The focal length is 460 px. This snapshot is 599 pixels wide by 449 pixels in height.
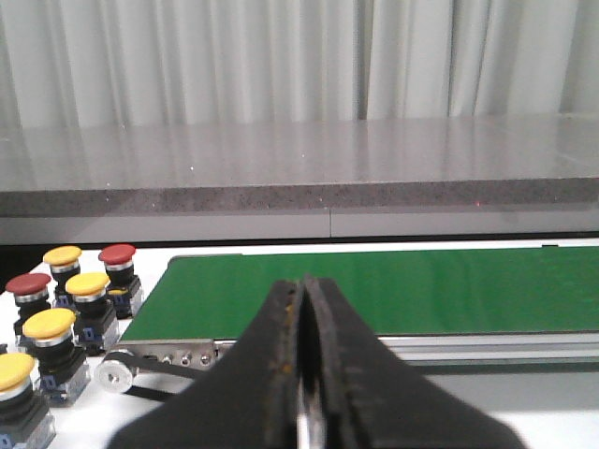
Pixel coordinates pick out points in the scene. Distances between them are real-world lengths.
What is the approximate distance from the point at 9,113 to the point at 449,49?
1023mm

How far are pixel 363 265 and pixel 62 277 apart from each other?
1.052 feet

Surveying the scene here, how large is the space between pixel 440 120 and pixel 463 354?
0.858m

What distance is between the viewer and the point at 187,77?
3.445ft

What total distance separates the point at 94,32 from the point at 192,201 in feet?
1.947

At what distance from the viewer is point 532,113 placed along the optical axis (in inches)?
43.16

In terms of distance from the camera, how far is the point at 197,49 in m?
1.025

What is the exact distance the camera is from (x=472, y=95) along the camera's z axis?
1063 mm

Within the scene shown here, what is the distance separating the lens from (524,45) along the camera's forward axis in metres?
1.010

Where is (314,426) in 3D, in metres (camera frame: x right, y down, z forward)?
(0.003, 0.047, 0.098)

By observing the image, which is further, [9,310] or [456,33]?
[456,33]

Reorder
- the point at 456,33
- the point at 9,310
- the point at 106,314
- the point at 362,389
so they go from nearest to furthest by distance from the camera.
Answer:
the point at 362,389
the point at 106,314
the point at 9,310
the point at 456,33

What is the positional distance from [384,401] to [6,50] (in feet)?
4.046

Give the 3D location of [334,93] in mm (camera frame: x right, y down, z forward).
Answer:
(79, -255, 1058)

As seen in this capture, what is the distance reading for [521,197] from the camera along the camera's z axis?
2.092 ft

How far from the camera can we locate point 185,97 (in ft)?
3.507

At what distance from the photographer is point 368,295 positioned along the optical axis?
400 millimetres

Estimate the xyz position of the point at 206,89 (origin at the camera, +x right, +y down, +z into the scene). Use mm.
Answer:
(-216, -263, 1060)

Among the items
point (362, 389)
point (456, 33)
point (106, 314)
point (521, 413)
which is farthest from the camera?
point (456, 33)

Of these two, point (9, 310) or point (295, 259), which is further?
point (9, 310)

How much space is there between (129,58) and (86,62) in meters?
0.099

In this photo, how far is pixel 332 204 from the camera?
656 mm

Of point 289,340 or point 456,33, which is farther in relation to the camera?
point 456,33
